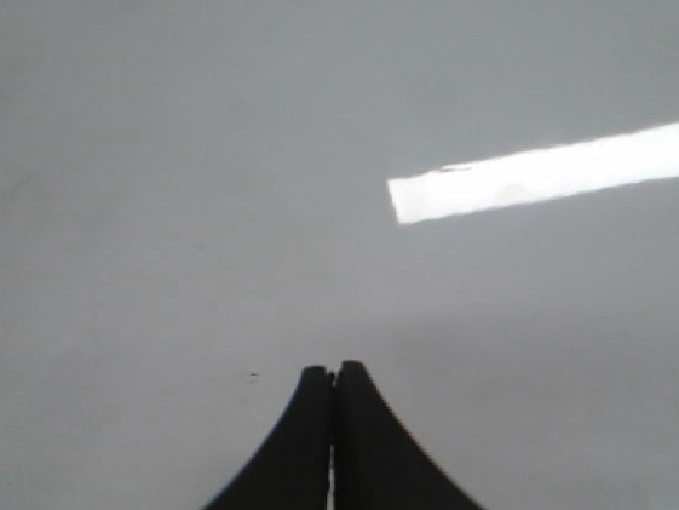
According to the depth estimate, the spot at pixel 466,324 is 24.7cm from the camera.
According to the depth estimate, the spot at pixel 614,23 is 26.6cm from the camera.
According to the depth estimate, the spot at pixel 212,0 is 34.2cm from the camera.
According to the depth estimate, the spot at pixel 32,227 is 33.2cm from the camera.
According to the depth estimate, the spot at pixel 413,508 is 6.9cm from the camera.
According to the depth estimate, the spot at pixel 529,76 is 27.0cm from the camera.
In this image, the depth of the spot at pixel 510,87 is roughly 27.1cm.
